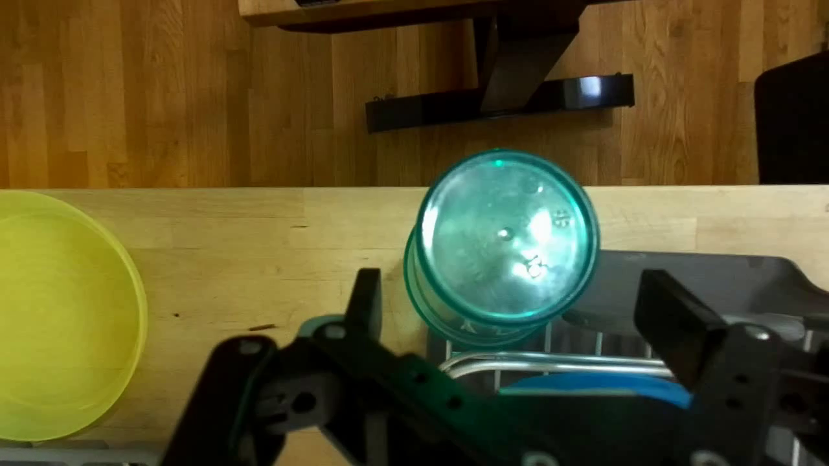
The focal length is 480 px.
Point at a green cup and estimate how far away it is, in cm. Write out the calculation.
Position in the image: (502, 248)
Opposite edges: (434, 185), (561, 312)
Size in pixels = sqrt((561 - 434)^2 + (312 - 185)^2) = 180 px
Actual size ≈ 6.2 cm
Depth = focal length * actual size / size in pixels = 480 * 6.2 / 180 = 16.5 cm
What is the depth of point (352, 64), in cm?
122.5
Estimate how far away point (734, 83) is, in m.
1.16
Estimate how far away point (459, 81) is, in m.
1.20
